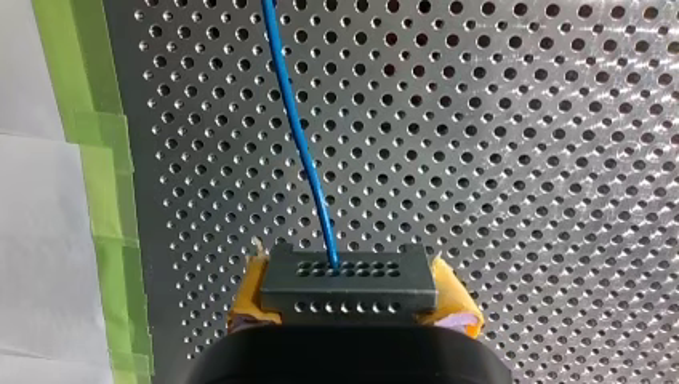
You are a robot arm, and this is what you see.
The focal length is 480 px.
is the point at (136, 181) closer than 250 mm to the camera Nope.
Measure the point at (7, 157) to the point at (473, 181), straight line. Approx. 364 mm.
Tell me the distance from the viewpoint to the point at (473, 181). Approx. 358 mm.
How far away from the viewer does the point at (93, 279) sit? Approx. 428 mm.
Quick one: depth of the point at (445, 224)? Approx. 375 mm.
